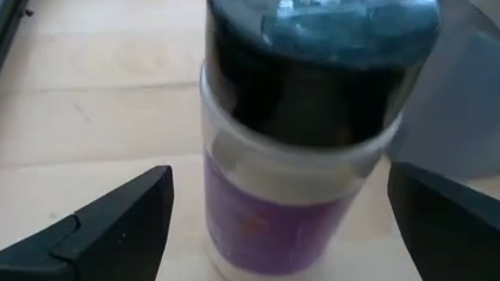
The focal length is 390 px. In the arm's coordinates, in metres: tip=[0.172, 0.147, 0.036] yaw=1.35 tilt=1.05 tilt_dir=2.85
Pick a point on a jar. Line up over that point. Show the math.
Jar: at (305, 117)
Going straight down, the gripper lands at: (253, 246)
Error right in the image ≈ -0.003 m
Error up in the image ≈ -0.011 m (measured in the arm's xy plane; from this camera angle, the point appears above the landing spot)
Image right, in the arm's axes = (cos(yaw), sin(yaw)) = (cos(1.35), sin(1.35)) = (0.219, 0.976)
Image up, in the arm's axes = (-sin(yaw), cos(yaw)) = (-0.976, 0.219)
Move = error right * image right + error up * image up = -0.003 * (0.219, 0.976) + (-0.011) * (-0.976, 0.219) = (0.010, -0.005) m
Goal = tip + move = (0.172, 0.147) + (0.010, -0.005) = (0.182, 0.142) m
Length of the move = sqrt(0.010^2 + (-0.005)^2) = 0.011 m
Lined up already (within 0.02 m)? 0.011 < 0.02, so yes
